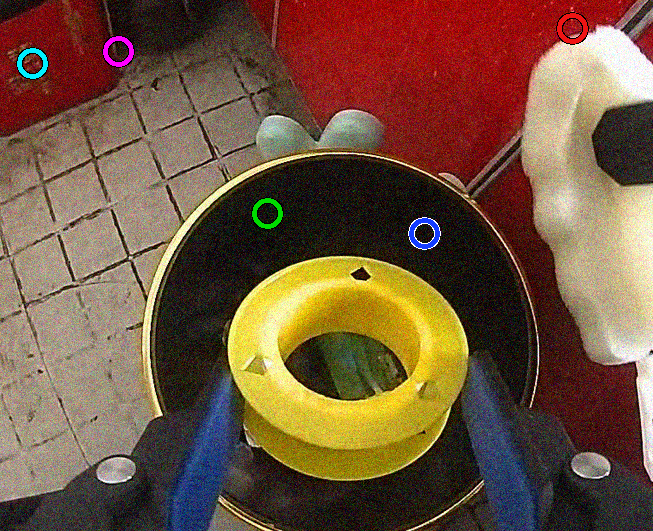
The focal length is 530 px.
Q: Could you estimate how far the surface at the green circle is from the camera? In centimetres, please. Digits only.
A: 36.2
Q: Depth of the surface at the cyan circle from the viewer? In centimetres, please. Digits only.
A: 71.5
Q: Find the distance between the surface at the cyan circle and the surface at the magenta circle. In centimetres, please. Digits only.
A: 23.1
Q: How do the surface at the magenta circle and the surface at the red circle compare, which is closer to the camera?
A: surface at the red circle
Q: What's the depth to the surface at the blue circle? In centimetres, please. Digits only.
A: 39.1
